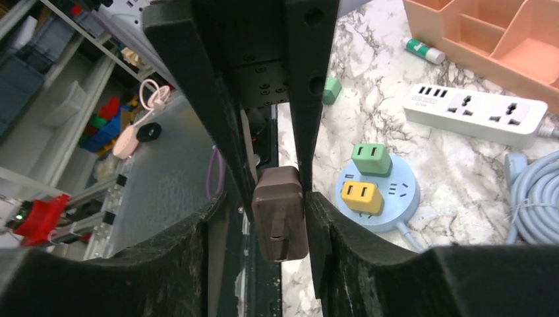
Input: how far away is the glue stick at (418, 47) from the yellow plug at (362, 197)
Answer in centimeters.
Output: About 30.4cm
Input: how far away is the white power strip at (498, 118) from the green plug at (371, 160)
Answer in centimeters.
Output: About 15.8cm
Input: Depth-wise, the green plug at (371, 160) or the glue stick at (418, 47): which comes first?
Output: The green plug
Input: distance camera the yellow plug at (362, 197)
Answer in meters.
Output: About 0.335m
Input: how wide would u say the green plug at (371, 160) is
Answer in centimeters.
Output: About 4.9cm
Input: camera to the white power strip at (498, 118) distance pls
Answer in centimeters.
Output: About 34.1cm
